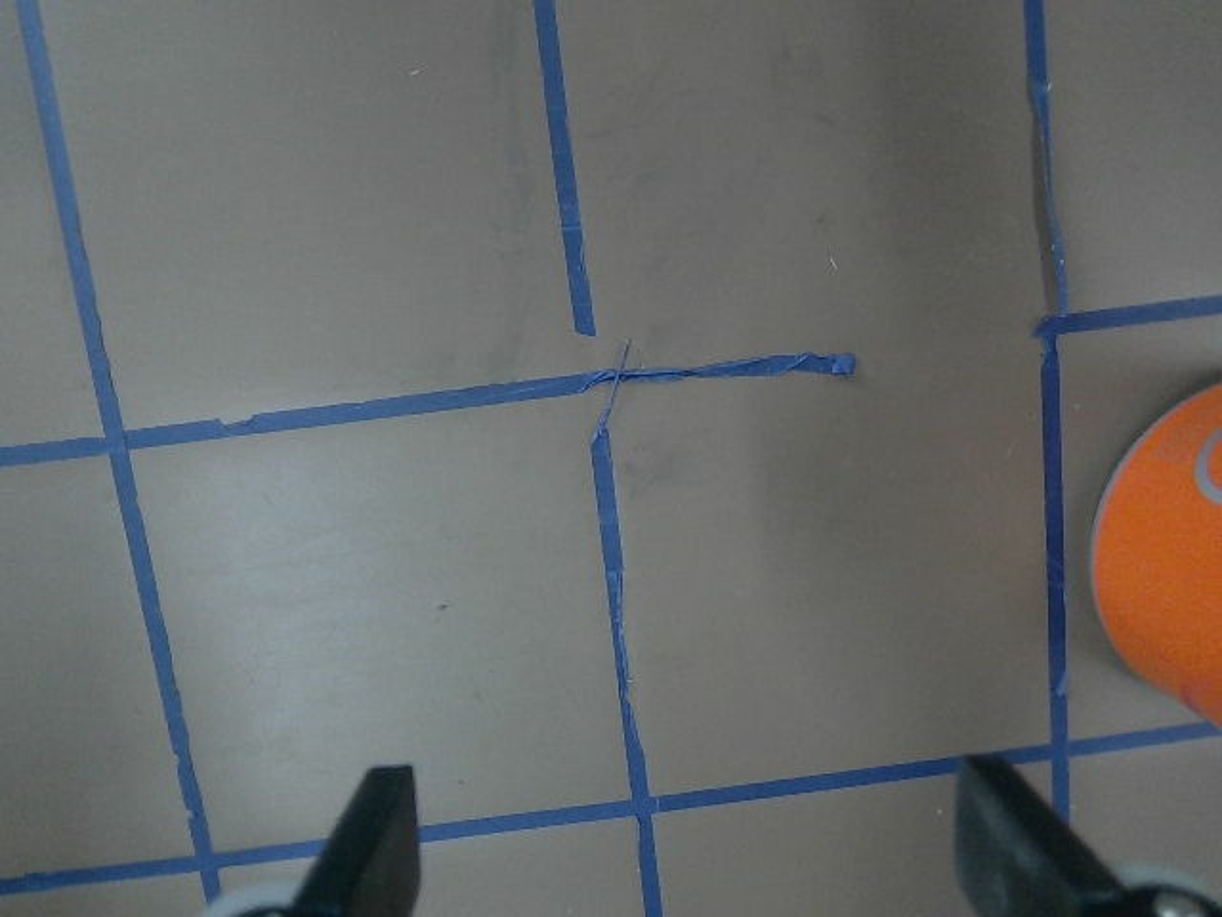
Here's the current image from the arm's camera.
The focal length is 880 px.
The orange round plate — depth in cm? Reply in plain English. The photo places the orange round plate at a depth of 42.0 centimetres.
